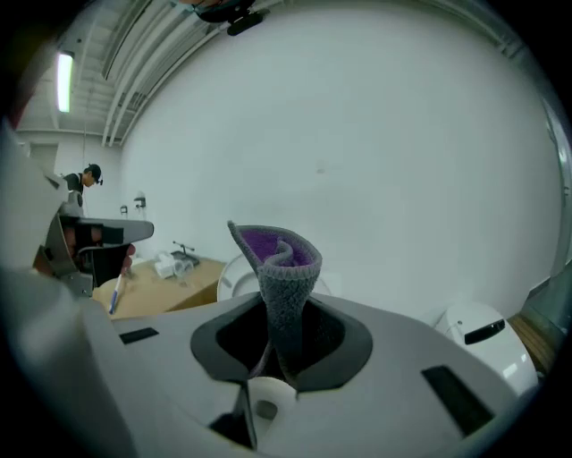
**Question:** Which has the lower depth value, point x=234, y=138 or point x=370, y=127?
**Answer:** Point x=370, y=127

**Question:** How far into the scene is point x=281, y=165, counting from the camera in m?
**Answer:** 0.486 m

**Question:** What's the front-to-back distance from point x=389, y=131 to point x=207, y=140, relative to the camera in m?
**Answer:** 0.271 m

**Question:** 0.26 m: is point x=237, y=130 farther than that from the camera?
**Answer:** Yes

